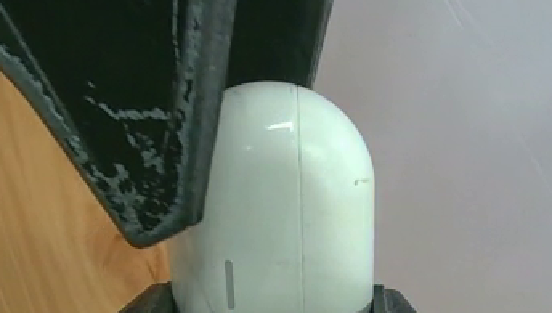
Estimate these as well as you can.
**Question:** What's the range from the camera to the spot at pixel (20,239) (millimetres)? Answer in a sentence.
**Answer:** The distance between the lens and the spot at pixel (20,239) is 456 millimetres.

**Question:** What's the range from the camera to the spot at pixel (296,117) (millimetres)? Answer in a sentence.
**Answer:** The distance between the lens and the spot at pixel (296,117) is 120 millimetres.

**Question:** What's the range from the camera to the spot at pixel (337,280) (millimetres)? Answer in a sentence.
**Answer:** The distance between the lens and the spot at pixel (337,280) is 123 millimetres.

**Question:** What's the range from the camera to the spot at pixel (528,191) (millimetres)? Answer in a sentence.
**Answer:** The distance between the lens and the spot at pixel (528,191) is 453 millimetres.

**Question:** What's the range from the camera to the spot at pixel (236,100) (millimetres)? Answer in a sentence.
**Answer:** The distance between the lens and the spot at pixel (236,100) is 122 millimetres.

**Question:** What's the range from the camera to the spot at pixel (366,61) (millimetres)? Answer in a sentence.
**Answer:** The distance between the lens and the spot at pixel (366,61) is 535 millimetres.

